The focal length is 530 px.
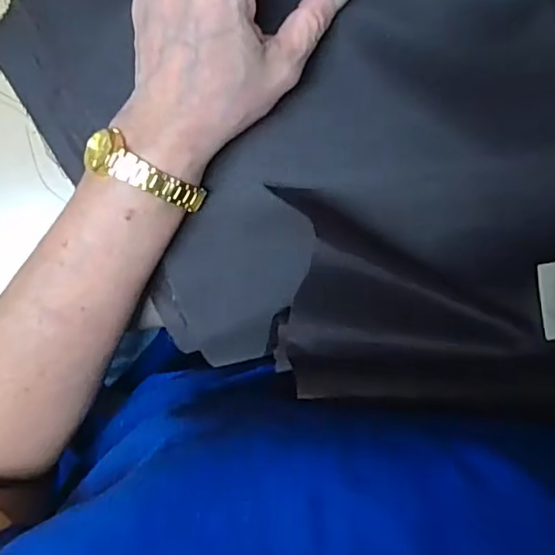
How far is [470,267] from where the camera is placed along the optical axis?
30.6 cm

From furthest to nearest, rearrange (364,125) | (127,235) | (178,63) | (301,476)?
(364,125), (127,235), (178,63), (301,476)

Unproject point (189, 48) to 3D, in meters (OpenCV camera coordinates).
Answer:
(-0.042, -0.108, 0.228)

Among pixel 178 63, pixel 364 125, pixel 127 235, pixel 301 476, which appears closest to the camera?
pixel 301 476

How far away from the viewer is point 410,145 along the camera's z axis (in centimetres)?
29.3

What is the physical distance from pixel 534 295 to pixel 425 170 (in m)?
0.092

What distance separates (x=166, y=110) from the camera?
24.4 cm

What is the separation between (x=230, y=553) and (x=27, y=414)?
13.8 cm

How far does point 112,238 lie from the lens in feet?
0.850

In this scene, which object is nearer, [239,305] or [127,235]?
[127,235]

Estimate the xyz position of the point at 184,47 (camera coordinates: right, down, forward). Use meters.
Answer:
(-0.044, -0.109, 0.229)

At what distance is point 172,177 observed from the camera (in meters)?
0.258

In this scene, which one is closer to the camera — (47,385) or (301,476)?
(301,476)

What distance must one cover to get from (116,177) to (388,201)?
14.9 cm

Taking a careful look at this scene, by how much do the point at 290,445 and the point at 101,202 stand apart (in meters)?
0.141

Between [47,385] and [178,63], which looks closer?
[178,63]

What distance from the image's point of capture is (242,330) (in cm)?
30.1

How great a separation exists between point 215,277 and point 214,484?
4.51 inches

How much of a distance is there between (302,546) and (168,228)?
0.493ft

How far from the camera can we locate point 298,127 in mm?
281

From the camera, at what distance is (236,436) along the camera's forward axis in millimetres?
221

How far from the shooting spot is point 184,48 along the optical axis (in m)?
0.229

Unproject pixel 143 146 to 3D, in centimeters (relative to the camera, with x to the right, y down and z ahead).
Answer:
(-6.7, -6.6, 25.2)
